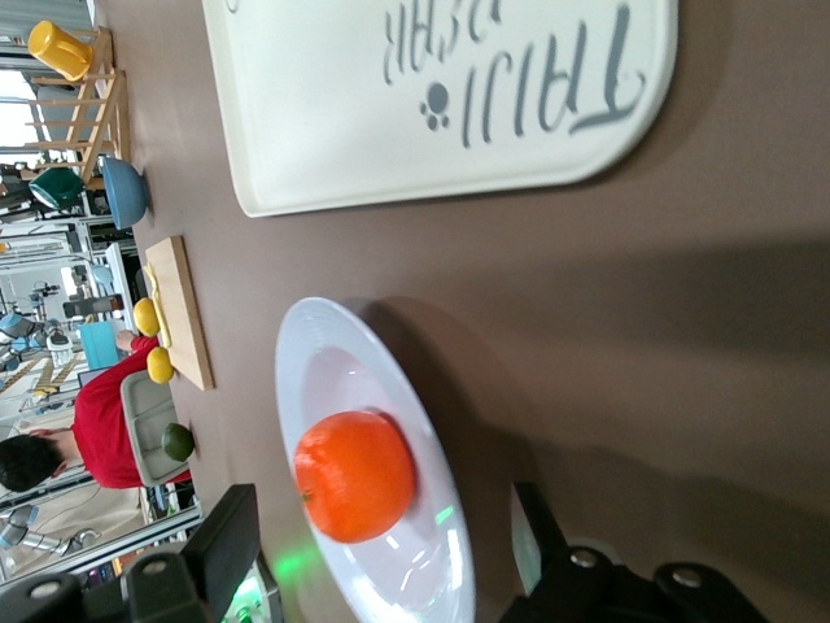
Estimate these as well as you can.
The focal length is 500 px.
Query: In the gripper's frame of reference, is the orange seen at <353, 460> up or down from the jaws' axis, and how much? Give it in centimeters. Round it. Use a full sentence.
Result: For the arm to point straight at the orange seen at <353, 460>, its up/down shift in the gripper's own frame is 3 cm down.
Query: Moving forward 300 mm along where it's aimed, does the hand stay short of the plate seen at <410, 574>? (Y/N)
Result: N
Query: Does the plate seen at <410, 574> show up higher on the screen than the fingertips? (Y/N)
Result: N.
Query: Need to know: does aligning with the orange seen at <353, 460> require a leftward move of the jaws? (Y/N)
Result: Y
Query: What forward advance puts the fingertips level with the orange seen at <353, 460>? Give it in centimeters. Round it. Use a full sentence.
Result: In the pointing direction, the distance still to close between the jaws and the orange seen at <353, 460> is 10 cm.
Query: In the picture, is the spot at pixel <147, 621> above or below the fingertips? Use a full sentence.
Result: In the picture, the spot at pixel <147, 621> is below the fingertips.
